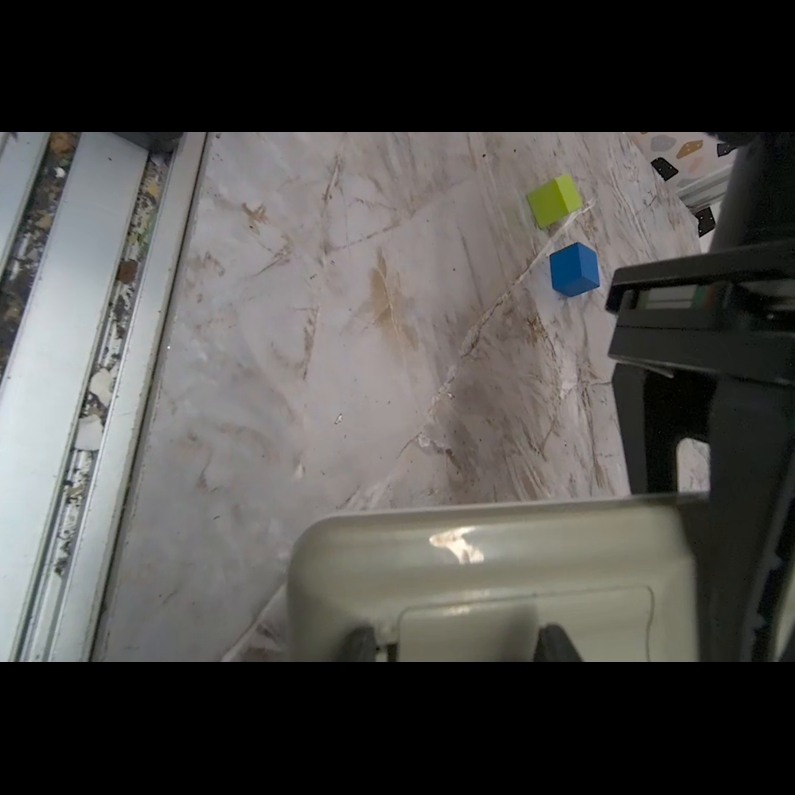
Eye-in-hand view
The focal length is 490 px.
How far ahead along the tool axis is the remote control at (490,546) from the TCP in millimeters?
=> That'd be 15 millimetres.
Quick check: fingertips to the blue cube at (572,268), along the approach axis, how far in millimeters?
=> Approximately 340 millimetres.
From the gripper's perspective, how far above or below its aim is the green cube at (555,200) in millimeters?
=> The green cube at (555,200) is 21 millimetres up.
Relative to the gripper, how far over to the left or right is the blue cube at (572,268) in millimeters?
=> 100 millimetres to the right, roughly.
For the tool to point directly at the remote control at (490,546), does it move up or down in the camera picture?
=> Head up to aim at the remote control at (490,546).
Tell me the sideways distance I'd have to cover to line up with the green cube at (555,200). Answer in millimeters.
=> That's 85 millimetres to the right.
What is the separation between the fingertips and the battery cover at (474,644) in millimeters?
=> Around 6 millimetres, I'd say.
